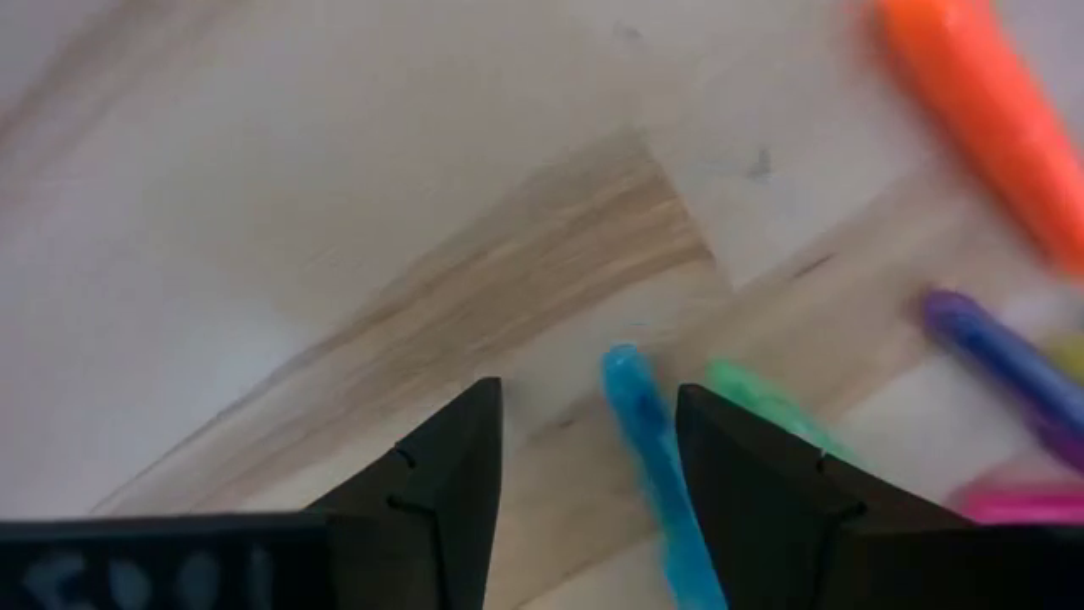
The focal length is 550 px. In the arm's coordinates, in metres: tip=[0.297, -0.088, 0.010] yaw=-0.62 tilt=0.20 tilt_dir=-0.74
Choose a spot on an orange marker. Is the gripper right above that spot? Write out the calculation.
Orange marker: at (969, 73)
Going straight down, the gripper lands at: (587, 386)
Gap right in the image ≈ 0.065 m
Gap up in the image ≈ 0.061 m
Image right, in the arm's axes = (cos(yaw), sin(yaw)) = (cos(-0.62), sin(-0.62)) = (0.814, -0.581)
Image up, in the arm's axes = (-sin(yaw), cos(yaw)) = (0.581, 0.814)
Move = gap right * image right + gap up * image up = 0.065 * (0.814, -0.581) + 0.061 * (0.581, 0.814) = (0.088, 0.012) m
Target = tip + move = (0.297, -0.088) + (0.088, 0.012) = (0.385, -0.076) m
Length of the move = sqrt(0.088^2 + 0.012^2) = 0.089 m
Lined up (within 0.02 m)? 0.089 >= 0.02, so no
